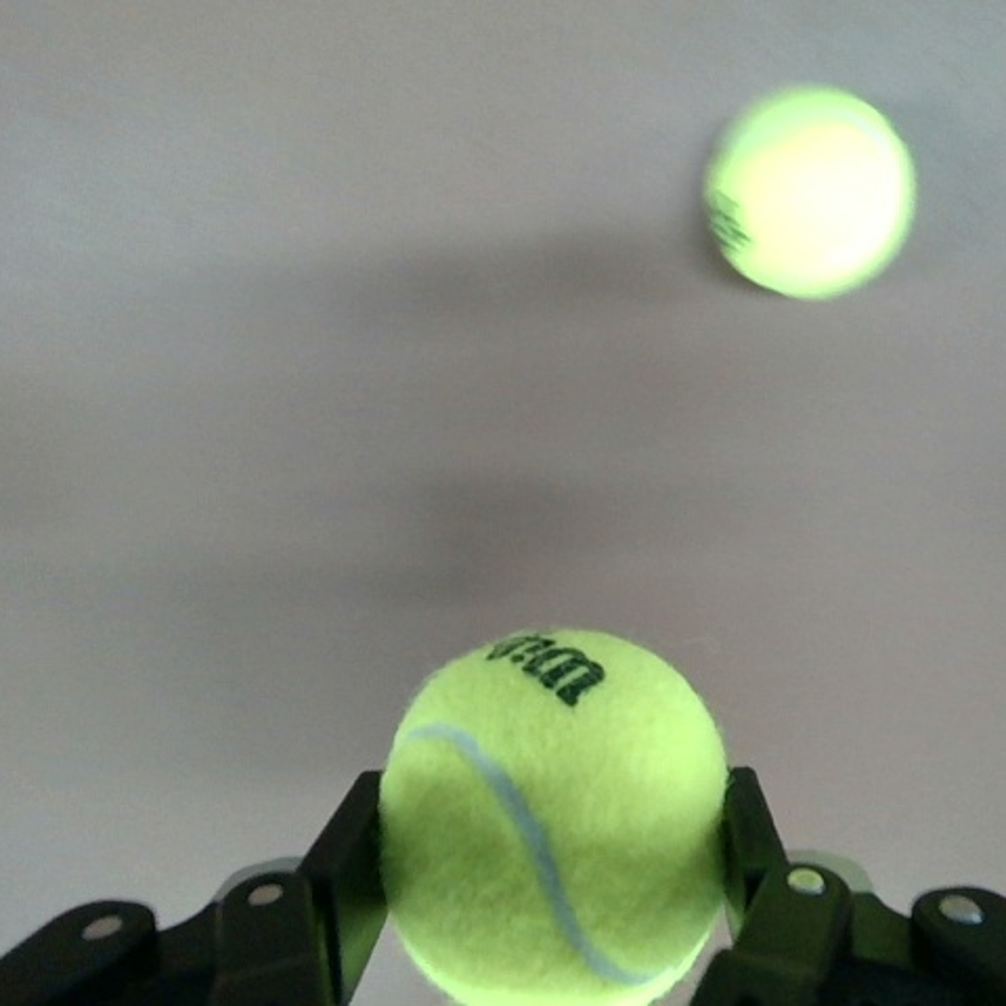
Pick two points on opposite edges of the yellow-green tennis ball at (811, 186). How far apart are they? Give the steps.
Physical size ≈ 6.6 cm
Edges: (811, 89), (811, 298)
Apparent size = 298 − 89 = 209 px
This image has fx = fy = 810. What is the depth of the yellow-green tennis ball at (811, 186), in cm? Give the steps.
Depth = focal length × physical size ÷ apparent size = 810 × 6.6 ÷ 209 = 25.6 cm
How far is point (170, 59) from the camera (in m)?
0.321
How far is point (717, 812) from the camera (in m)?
0.132
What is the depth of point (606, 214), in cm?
32.2
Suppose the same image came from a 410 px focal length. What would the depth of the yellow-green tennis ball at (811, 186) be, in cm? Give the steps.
Depth = focal length × physical size ÷ apparent size = 410 × 6.6 ÷ 209 = 12.9 cm
